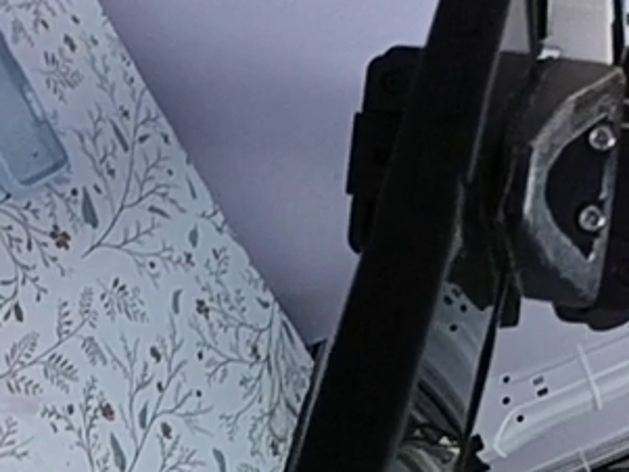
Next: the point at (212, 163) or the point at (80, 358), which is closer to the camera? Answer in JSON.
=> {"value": "point at (80, 358)"}
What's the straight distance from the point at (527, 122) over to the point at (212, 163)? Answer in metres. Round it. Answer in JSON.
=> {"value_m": 0.62}
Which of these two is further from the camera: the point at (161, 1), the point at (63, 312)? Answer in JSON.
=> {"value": "point at (161, 1)"}
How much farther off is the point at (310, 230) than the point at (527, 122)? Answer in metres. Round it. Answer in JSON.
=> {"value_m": 0.61}
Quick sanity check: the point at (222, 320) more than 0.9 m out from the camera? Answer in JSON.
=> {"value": false}
